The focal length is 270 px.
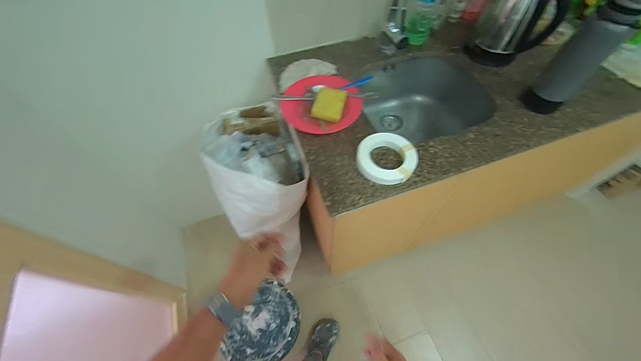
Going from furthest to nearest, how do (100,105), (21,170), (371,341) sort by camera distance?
(100,105), (21,170), (371,341)

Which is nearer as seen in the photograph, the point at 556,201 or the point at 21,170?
the point at 21,170

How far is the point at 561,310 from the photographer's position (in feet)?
4.283

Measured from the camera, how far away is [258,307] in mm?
1022

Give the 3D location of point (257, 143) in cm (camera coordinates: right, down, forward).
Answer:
(-20.2, -11.8, 86.0)

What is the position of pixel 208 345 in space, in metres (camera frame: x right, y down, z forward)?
(-0.158, 0.232, 0.380)

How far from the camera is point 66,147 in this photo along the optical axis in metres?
0.805

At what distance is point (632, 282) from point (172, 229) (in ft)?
7.758

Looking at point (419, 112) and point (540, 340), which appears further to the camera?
point (540, 340)

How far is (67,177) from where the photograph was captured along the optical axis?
2.770 feet

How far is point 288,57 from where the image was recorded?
0.843 meters

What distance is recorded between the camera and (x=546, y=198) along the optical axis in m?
1.644

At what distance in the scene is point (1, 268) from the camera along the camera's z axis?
55.8cm

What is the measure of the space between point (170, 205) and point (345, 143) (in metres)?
0.932

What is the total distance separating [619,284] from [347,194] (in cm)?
183.2

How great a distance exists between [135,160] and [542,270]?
203.3 centimetres

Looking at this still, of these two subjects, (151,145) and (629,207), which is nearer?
(151,145)

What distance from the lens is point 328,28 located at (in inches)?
33.76

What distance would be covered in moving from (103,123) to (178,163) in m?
0.343

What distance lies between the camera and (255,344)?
96.3 centimetres

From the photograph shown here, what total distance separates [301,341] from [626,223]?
172.3 cm

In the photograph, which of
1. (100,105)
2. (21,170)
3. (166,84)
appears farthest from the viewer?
(166,84)

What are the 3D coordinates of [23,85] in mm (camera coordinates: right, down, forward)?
(-749, -238, 679)
